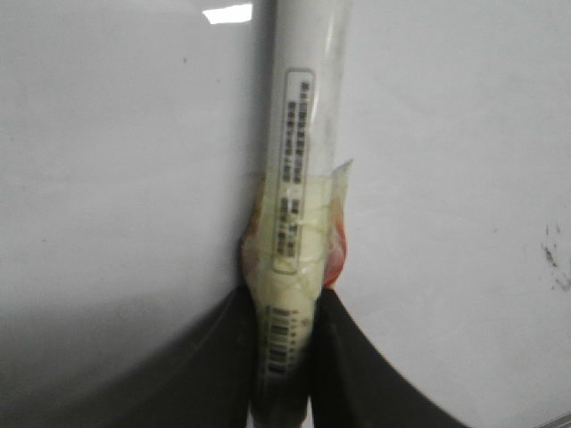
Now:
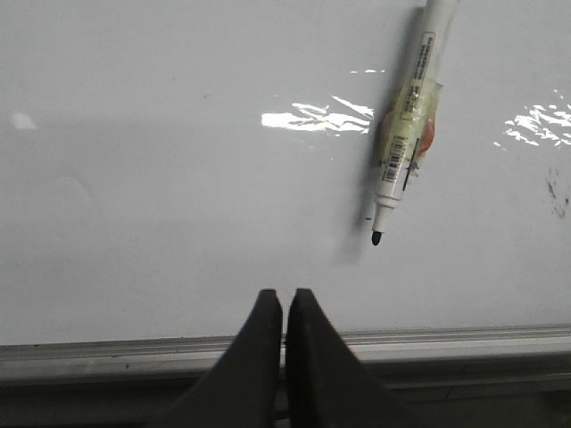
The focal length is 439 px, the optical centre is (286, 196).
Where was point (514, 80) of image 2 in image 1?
[480, 101]
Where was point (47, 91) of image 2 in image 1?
out of view
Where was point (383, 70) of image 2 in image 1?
[221, 151]
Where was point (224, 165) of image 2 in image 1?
out of view
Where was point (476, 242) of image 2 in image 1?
[444, 364]
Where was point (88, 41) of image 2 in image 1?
out of view
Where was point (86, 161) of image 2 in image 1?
out of view
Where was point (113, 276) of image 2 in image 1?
out of view
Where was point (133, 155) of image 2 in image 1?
out of view
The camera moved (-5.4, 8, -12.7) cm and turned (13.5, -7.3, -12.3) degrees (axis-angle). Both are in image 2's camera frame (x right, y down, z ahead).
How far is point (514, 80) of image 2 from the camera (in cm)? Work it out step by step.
Match in image 1: (480, 101)
Lens distortion: small
Corrected for the turn = (480, 101) rotated by (-13.5, 7.3, 12.3) degrees = (554, 254)
Disparity in y = 254 - 80 = 174 px
Pixels from centre = 254 - 196 = 58 px
Depth = (focal length × move down - pixels from centre × move ahead) / disparity = (439 × 8 - 58 × (-12.7)) / 174 = (3512 - (-736.6)) / 174 = 4248.6 / 174 = 24.4 cm
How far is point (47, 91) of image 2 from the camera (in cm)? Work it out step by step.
Match in image 1: out of view, so can't triangulate
Estimated depth ≈ 22.0 cm
